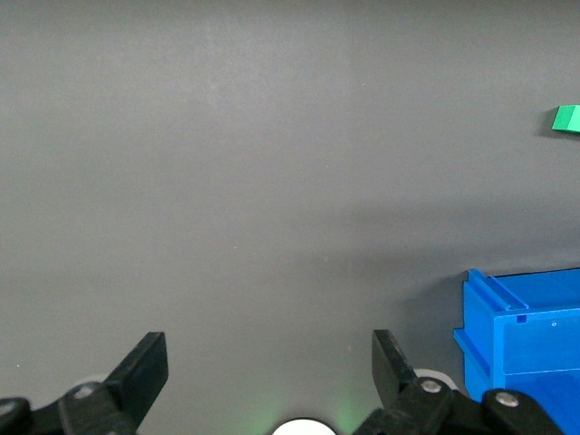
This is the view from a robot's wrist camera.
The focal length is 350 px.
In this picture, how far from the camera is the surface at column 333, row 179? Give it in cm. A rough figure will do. 58 centimeters
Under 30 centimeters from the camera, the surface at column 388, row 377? yes
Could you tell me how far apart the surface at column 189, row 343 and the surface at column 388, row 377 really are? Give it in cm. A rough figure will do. 62 centimeters
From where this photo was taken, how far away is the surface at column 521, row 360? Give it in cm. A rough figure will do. 64 centimeters
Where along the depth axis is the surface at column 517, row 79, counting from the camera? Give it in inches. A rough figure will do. 21 inches
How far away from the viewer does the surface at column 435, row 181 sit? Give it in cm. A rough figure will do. 57 centimeters
